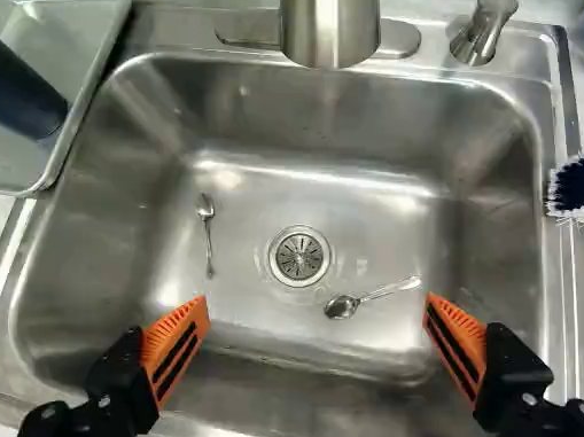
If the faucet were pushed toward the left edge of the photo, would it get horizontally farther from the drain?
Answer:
no
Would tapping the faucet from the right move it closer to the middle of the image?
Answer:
yes
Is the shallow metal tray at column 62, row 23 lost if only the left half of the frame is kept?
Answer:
no
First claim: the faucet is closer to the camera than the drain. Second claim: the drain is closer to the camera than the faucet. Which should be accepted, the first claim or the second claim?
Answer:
the first claim
